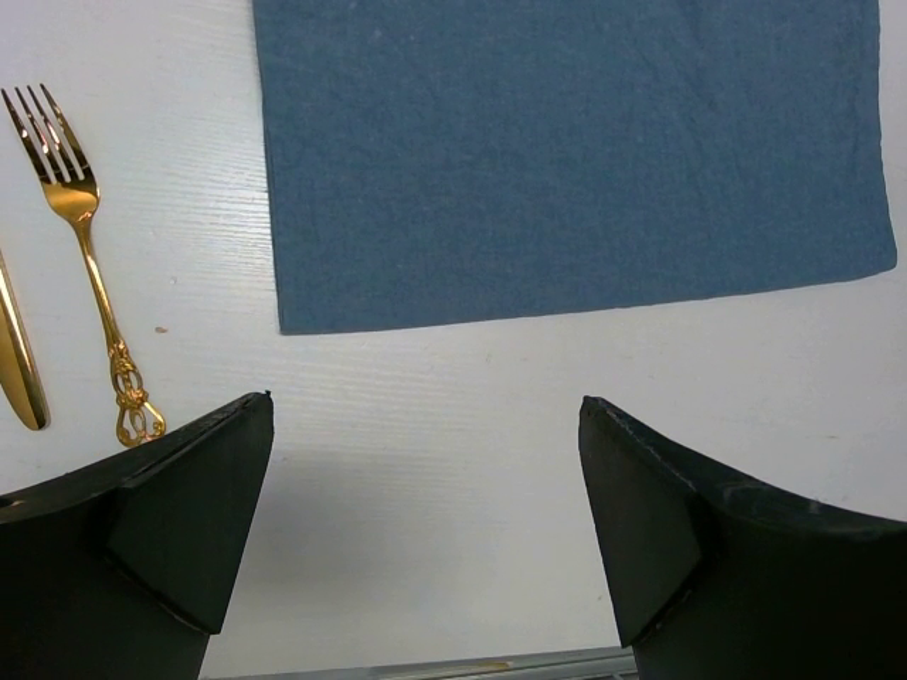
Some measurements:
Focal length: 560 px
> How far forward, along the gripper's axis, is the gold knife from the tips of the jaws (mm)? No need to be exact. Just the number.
78
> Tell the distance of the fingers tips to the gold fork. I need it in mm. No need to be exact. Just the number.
285
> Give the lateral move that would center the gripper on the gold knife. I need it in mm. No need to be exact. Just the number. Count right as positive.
-221
